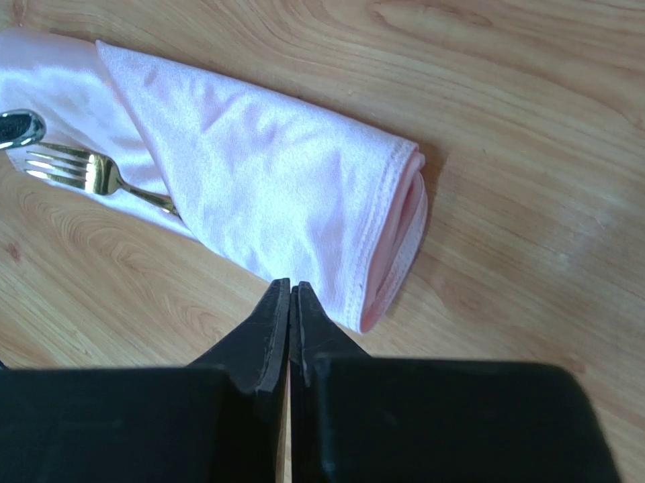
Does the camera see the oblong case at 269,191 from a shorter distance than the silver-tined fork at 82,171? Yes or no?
yes
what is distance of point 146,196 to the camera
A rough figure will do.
24 cm
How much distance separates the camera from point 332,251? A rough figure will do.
19 cm
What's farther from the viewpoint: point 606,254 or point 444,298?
point 444,298
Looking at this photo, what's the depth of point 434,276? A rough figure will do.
20 cm
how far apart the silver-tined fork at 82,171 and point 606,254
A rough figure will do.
27 cm
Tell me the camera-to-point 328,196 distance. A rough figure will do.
18 cm
